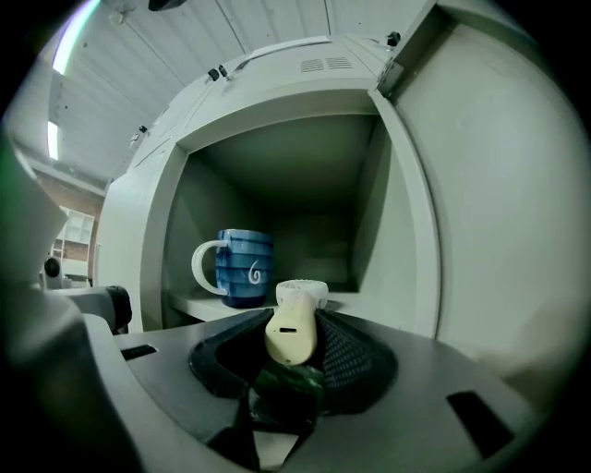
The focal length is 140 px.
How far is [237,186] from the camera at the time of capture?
0.312 metres

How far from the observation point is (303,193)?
34.4 cm

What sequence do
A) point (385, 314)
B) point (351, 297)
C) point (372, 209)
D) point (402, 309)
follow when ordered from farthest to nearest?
point (351, 297), point (372, 209), point (385, 314), point (402, 309)

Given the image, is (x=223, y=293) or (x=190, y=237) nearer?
(x=223, y=293)

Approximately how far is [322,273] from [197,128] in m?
0.469

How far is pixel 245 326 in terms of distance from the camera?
0.235 ft

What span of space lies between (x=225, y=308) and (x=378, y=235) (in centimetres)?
21.6

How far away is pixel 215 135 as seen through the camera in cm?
13.6

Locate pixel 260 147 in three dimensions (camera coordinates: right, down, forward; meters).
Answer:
(-0.052, -0.139, 0.188)

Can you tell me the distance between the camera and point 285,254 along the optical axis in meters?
0.497

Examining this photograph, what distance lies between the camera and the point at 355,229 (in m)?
0.336

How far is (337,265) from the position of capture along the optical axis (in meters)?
0.447

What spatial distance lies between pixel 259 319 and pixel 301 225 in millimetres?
431

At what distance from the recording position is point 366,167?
20.8 centimetres

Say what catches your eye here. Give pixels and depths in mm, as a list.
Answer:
- open locker (406,232): 101 mm
- blue mug (242,269): 150 mm

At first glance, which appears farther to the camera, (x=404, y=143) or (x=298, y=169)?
(x=298, y=169)

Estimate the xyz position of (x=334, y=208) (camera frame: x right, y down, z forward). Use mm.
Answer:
(125, -95, 428)

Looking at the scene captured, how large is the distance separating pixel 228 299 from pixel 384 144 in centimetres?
25.4
